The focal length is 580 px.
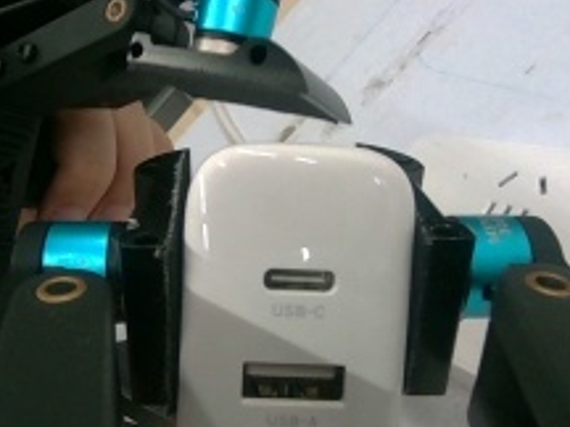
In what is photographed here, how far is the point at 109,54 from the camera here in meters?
0.116

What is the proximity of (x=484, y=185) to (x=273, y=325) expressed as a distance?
15.8 centimetres

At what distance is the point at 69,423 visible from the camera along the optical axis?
52 mm

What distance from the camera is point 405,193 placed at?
0.089 m

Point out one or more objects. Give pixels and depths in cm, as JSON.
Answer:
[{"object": "white charger", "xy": [288, 336], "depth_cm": 8.7}]

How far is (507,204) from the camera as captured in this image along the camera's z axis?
0.212 m

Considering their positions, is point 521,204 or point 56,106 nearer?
point 56,106

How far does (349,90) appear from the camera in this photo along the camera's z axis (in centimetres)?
37.7

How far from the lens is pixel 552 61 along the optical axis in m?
0.280

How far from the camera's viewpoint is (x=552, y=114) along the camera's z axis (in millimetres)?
261

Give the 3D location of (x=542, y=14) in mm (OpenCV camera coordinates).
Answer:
(128, -100, 303)

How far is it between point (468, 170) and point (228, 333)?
0.169m

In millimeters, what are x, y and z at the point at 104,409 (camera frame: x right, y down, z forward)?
(-18, 19, 55)

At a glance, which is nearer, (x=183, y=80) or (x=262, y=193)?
(x=262, y=193)

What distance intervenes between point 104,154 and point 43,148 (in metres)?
0.017

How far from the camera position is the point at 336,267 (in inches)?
3.44

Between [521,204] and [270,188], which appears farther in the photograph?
[521,204]
